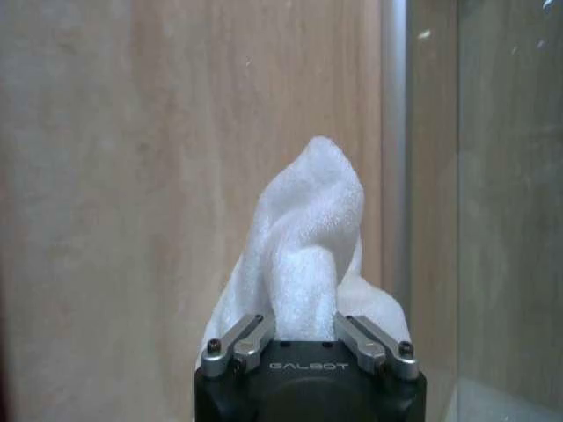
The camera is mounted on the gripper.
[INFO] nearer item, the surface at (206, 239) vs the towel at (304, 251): towel at (304, 251)
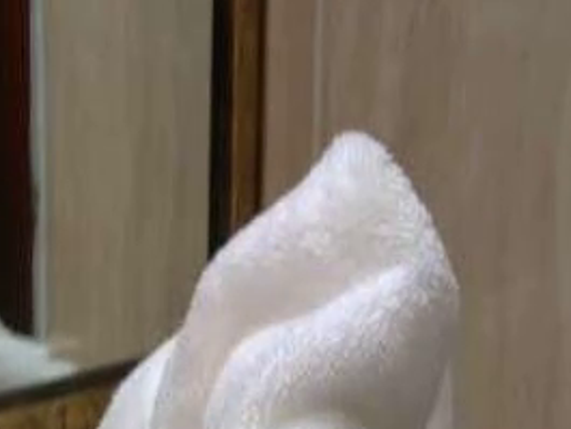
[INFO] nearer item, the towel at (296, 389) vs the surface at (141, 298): towel at (296, 389)
